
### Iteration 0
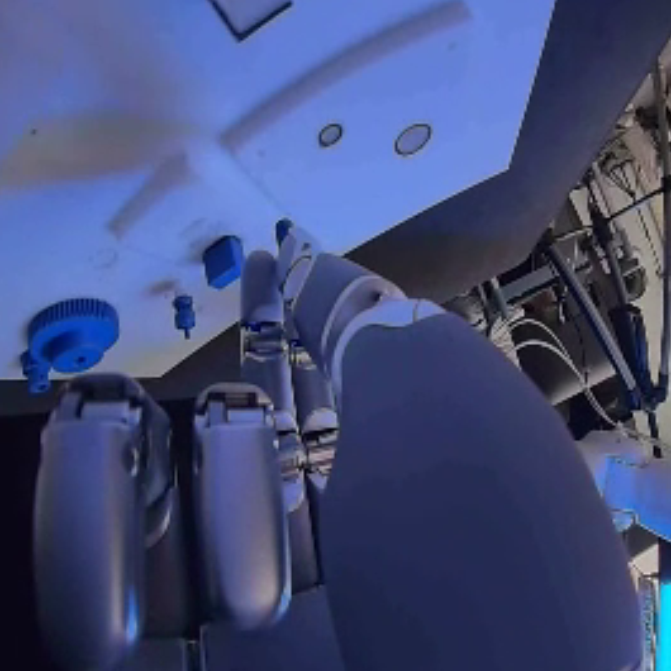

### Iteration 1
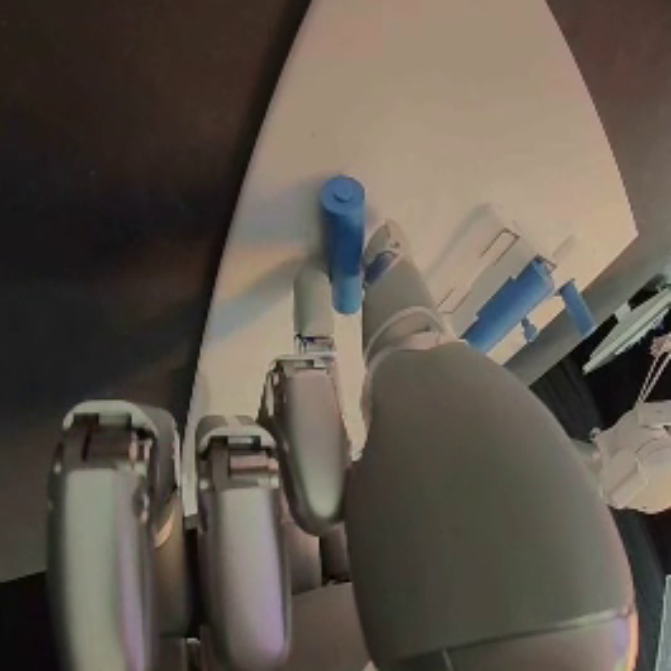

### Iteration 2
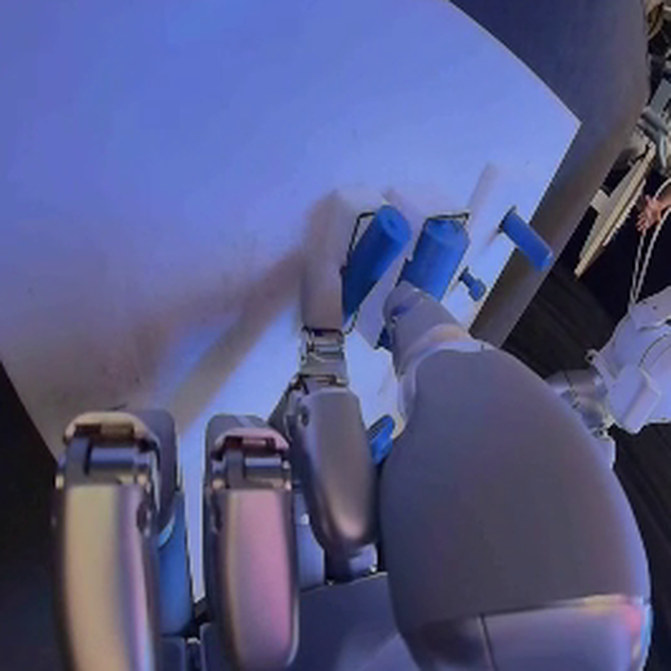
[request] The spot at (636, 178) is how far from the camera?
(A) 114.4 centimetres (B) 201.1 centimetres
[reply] (A) 114.4 centimetres
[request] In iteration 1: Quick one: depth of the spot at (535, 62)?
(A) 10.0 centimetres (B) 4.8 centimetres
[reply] (A) 10.0 centimetres
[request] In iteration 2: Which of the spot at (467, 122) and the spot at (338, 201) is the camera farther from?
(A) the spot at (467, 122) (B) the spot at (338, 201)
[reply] (A) the spot at (467, 122)
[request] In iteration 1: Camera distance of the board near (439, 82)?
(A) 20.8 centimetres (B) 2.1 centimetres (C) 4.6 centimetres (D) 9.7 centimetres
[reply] (D) 9.7 centimetres
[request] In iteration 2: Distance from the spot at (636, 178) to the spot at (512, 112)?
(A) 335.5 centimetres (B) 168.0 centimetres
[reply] (B) 168.0 centimetres
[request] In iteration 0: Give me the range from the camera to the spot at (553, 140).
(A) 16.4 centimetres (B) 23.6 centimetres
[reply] (B) 23.6 centimetres
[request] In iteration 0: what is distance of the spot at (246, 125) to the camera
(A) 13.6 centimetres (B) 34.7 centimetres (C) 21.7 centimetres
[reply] (A) 13.6 centimetres
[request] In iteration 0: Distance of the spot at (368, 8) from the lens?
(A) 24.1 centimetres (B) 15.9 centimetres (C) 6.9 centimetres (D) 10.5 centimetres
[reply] (D) 10.5 centimetres
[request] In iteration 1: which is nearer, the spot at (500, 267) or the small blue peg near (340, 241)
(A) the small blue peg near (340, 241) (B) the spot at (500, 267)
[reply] (A) the small blue peg near (340, 241)
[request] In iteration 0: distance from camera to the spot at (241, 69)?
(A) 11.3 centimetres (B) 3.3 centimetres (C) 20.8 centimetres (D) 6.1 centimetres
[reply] (A) 11.3 centimetres
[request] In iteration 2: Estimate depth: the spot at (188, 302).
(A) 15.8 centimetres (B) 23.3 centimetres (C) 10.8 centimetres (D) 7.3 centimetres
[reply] (C) 10.8 centimetres
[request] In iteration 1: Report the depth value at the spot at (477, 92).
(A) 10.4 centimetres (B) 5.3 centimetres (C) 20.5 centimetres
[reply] (A) 10.4 centimetres
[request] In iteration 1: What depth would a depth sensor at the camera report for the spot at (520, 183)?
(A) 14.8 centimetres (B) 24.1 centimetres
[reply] (A) 14.8 centimetres
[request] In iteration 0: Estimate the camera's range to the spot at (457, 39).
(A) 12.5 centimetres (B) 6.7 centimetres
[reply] (A) 12.5 centimetres
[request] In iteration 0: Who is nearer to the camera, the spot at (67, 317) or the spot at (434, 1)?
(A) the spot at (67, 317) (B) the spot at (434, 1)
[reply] (B) the spot at (434, 1)
